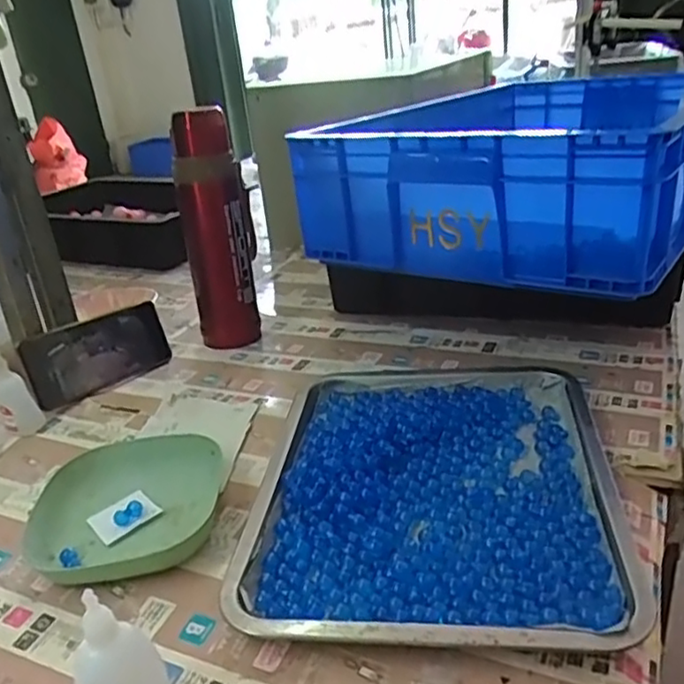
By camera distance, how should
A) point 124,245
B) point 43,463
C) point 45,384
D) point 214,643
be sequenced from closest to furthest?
point 214,643 → point 43,463 → point 45,384 → point 124,245

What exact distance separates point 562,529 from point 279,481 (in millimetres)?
212

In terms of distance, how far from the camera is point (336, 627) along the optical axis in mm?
387

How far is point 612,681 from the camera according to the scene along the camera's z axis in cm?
35.9

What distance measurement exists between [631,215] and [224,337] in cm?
46.9

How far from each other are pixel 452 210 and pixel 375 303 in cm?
23.9

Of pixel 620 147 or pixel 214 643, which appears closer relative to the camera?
pixel 214 643

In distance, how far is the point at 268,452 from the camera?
1.910ft

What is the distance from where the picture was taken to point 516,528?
455mm

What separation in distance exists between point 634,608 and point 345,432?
249 millimetres

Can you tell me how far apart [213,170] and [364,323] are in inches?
10.08

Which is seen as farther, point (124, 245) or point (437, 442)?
point (124, 245)

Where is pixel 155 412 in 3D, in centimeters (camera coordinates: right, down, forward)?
(-18.7, 7.1, 66.0)

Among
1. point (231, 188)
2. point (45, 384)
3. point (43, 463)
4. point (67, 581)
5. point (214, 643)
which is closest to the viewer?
point (214, 643)

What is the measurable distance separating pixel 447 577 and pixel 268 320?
49.7cm

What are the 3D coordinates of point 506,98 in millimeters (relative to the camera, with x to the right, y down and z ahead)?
(282, -416, 1125)

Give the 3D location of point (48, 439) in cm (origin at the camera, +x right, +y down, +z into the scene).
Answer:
(-28.6, 9.5, 64.0)

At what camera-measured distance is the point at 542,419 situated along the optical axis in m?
0.563

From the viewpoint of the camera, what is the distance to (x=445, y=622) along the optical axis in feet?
1.275

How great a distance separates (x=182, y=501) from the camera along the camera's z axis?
52.8 centimetres

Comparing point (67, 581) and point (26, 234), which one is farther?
point (26, 234)

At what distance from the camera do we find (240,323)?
0.790 metres

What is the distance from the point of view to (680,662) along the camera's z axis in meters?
1.043
